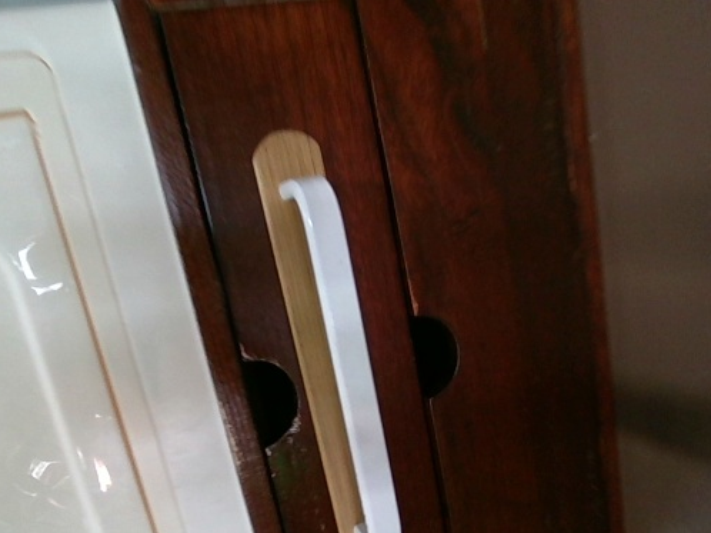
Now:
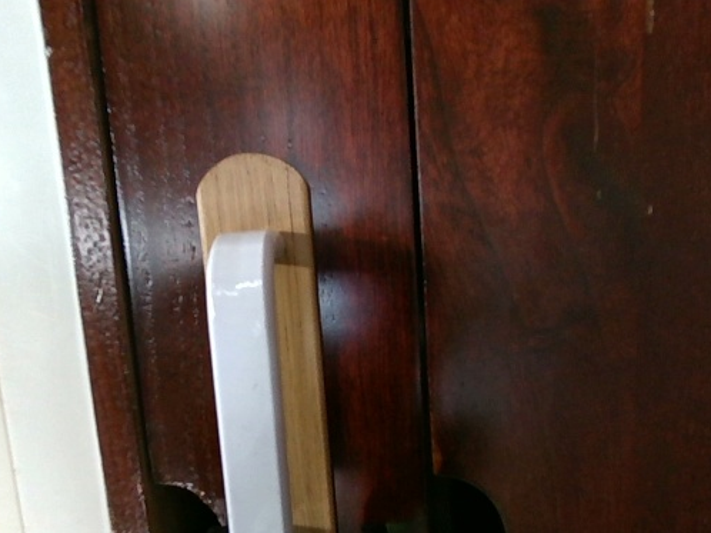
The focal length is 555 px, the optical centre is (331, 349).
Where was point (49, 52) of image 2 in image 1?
[138, 69]
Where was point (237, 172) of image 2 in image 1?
[278, 143]
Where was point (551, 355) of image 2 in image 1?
[464, 234]
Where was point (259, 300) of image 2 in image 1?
[336, 212]
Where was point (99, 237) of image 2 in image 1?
[186, 196]
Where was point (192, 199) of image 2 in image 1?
[247, 164]
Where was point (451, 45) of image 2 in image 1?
[390, 60]
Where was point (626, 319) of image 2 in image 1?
[497, 208]
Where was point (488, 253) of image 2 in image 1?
[425, 179]
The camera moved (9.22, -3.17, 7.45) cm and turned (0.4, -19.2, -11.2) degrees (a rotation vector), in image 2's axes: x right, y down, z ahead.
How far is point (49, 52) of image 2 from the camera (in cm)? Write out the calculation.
Match in image 1: (138, 69)
Lens distortion: small
Corrected for the turn = (138, 69) rotated by (-0.4, 19.2, 11.2) degrees = (385, 72)
Disparity in x = 385 - 49 = 336 px
Pixels from centre = 385 - 331 = 54 px
Depth = (focal length * move right - pixels from centre * move ahead) / disparity = (555 * 9.22 - 54 * 7.45) / 336 = (5117.1 - 402.3) / 336 = 4714.8 / 336 = 14.0 cm
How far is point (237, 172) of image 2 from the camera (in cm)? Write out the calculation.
Match in image 1: (278, 143)
Lens distortion: small
Corrected for the turn = (278, 143) rotated by (-0.4, 19.2, 11.2) degrees = (508, 152)
Disparity in x = 508 - 237 = 271 px
Pixels from centre = 508 - 331 = 177 px
Depth = (focal length * move right - pixels from centre * move ahead) / disparity = (555 * 9.22 - 177 * 7.45) / 271 = (5117.1 - 1318.65) / 271 = 3798.45 / 271 = 14.0 cm
